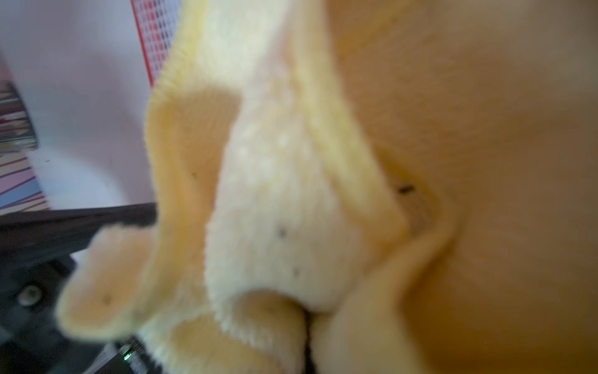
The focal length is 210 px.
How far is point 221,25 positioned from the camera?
0.065 m

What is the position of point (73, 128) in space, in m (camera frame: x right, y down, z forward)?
(-0.219, -0.054, 0.210)

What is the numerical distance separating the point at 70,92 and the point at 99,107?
0.057 m

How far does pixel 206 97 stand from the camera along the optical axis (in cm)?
6.9

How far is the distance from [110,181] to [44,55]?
0.128m

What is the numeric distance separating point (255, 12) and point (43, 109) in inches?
13.40

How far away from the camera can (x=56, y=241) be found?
0.090m

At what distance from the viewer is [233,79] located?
67 millimetres

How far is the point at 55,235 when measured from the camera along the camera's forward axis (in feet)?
0.297

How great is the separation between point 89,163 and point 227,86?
9.22 inches

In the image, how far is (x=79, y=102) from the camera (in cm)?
18.3

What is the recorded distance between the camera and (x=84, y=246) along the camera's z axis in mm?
98

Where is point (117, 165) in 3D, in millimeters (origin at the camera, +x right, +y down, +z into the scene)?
(-147, -17, 177)

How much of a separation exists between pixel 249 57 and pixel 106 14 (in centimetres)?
13.1

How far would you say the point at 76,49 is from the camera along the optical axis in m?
0.158

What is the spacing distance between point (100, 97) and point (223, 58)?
15.6 cm

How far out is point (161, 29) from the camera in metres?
0.104

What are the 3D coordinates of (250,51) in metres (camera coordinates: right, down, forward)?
(-0.012, -0.038, 0.063)
